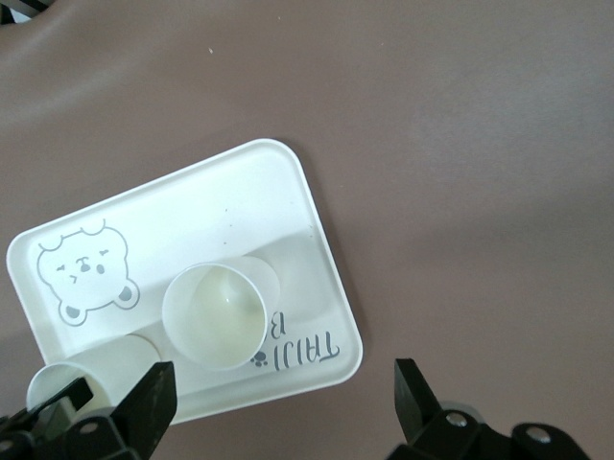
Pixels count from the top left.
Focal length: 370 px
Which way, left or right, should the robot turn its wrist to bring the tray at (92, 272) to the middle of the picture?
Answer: left
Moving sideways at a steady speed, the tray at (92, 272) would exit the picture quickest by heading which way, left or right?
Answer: left
